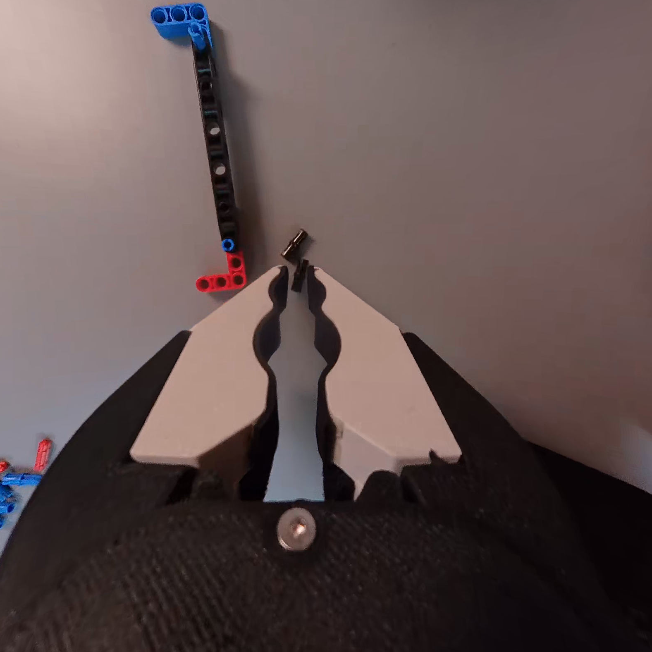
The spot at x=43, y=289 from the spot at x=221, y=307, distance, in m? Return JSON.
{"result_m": 0.110}
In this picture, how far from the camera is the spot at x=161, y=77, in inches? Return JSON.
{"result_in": 5.3}
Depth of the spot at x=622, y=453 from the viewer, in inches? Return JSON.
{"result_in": 8.2}
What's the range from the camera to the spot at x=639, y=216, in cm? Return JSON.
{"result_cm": 17.9}
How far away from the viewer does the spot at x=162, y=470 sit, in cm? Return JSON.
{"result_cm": 6.2}
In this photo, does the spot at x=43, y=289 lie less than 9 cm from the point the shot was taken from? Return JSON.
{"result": false}
